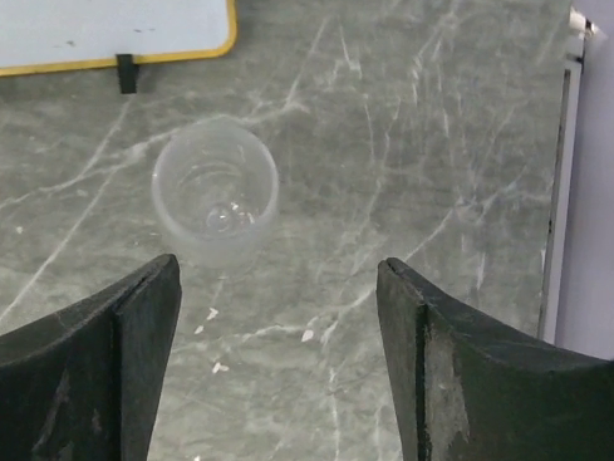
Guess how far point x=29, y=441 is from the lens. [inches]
2.5
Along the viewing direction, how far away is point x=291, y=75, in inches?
17.1
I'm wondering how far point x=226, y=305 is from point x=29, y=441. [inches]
13.1
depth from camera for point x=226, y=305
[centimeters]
39.4
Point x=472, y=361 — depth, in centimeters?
7.8
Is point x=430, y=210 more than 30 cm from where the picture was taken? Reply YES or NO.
YES
